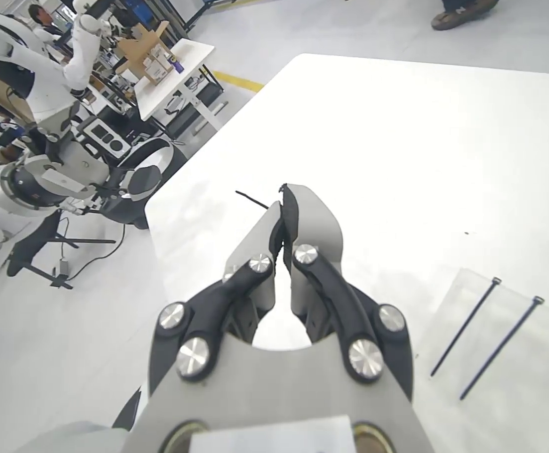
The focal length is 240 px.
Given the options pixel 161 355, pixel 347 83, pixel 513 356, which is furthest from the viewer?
pixel 347 83

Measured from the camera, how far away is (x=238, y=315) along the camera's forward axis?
3.15 inches

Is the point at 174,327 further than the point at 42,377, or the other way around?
the point at 42,377

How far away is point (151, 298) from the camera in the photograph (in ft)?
5.300

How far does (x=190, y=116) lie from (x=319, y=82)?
2.184m

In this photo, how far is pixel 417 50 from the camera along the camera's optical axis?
1161 mm

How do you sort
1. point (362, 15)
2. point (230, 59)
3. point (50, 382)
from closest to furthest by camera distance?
1. point (362, 15)
2. point (50, 382)
3. point (230, 59)

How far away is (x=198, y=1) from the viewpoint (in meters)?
3.571

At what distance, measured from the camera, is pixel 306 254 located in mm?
85

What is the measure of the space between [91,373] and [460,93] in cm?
229.7

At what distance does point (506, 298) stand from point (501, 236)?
5.8 centimetres

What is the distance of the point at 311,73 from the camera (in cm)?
47.9

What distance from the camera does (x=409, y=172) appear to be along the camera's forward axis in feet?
0.898

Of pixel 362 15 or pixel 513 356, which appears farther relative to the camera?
pixel 362 15

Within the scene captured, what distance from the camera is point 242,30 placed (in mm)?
2715

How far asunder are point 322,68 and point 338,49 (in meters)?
1.529

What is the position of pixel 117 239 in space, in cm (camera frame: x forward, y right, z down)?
(222.3, -146.6, 10.5)

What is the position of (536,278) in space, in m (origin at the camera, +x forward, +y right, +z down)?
(0.182, 0.226, 0.044)

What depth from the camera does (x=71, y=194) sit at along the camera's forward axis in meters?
0.312

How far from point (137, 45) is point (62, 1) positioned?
357.6cm

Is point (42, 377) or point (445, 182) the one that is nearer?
point (445, 182)

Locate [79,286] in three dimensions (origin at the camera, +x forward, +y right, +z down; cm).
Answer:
(220.4, -175.8, 53.1)

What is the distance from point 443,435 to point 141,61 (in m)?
1.792
